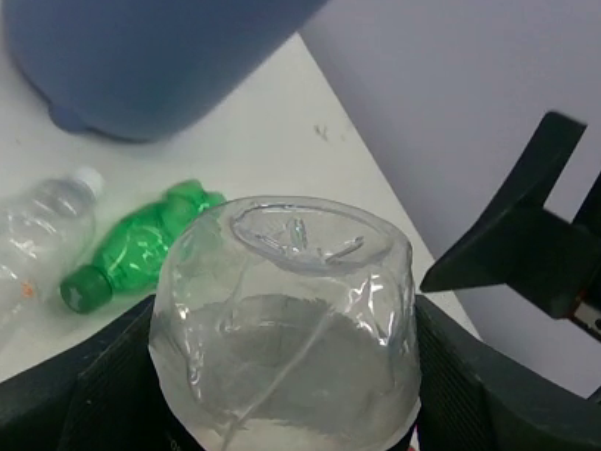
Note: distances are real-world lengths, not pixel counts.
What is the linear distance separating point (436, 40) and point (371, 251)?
0.793 meters

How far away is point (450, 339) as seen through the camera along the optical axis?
10.8 centimetres

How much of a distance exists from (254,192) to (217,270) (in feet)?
1.701

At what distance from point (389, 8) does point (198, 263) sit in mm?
840

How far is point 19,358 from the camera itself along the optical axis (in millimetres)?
371

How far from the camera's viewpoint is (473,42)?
809mm

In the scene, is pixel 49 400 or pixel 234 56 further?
pixel 234 56

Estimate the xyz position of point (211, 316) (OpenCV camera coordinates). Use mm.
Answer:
(-16, 17, 106)

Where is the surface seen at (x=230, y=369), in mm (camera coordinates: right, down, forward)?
(-12, 26, 102)

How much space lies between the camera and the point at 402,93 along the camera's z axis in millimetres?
877

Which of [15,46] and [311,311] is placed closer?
[311,311]

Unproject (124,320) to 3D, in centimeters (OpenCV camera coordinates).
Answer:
(-3.8, 2.1, 12.4)

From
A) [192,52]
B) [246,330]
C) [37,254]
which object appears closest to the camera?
[246,330]

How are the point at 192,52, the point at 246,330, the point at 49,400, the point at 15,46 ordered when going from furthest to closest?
1. the point at 15,46
2. the point at 192,52
3. the point at 246,330
4. the point at 49,400

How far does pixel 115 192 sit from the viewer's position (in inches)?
19.60

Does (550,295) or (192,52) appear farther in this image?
(192,52)

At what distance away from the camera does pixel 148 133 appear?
51.3cm

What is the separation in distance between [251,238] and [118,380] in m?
0.038

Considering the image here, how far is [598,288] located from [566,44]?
55.0 centimetres

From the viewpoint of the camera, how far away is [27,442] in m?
0.074

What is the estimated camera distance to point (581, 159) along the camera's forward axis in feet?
2.459

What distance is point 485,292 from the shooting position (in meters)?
0.844

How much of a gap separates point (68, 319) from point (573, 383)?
689mm
